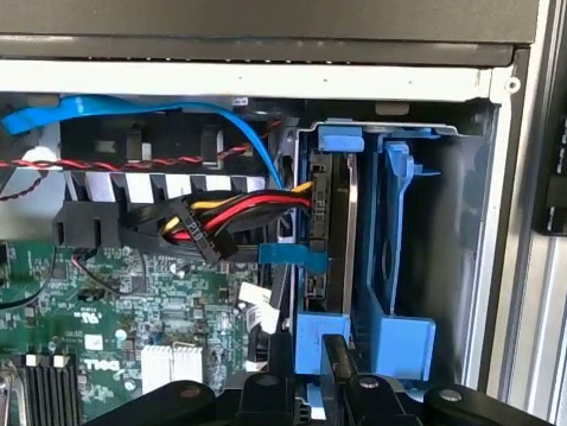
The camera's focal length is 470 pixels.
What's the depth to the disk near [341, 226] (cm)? I'd estimate 18.5 cm.
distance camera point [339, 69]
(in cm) Somewhere near 15.5 cm.
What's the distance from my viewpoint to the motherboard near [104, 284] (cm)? Somewhere near 32.3 cm.
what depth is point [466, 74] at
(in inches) About 6.1 in.
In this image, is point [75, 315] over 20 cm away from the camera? Yep.
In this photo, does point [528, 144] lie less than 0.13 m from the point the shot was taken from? Nope.
